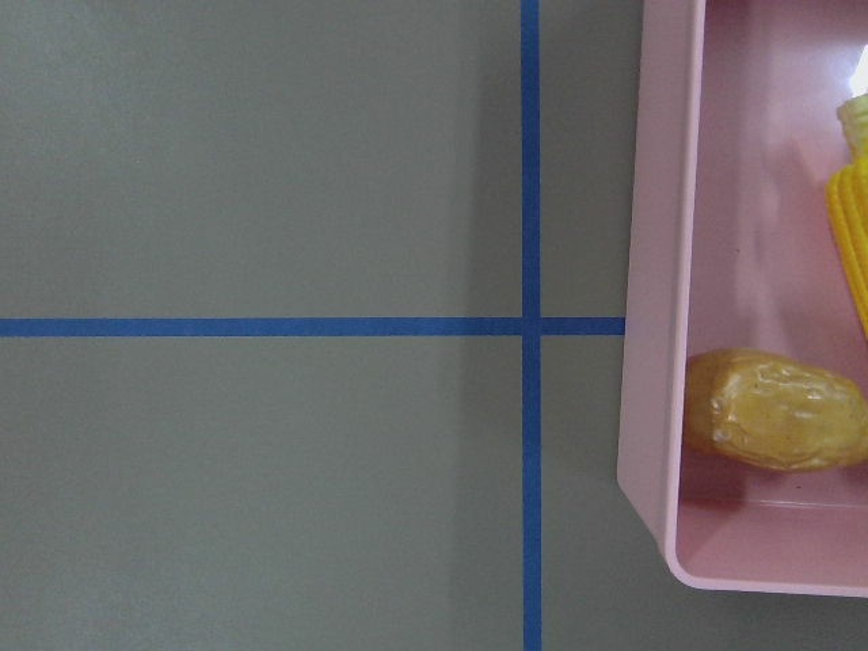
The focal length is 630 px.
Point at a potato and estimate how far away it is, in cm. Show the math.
Pixel: (764, 410)
Edges: (774, 468), (779, 355)
Size in the image = sqrt((779 - 774)**2 + (468 - 355)**2) = 113 px
Actual size ~ 5.5 cm
Depth = focal length * actual size / size in the image = 630 * 5.5 / 113 = 30.7 cm
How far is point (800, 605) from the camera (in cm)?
34.9
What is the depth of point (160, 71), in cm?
35.2
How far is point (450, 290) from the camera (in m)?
0.350
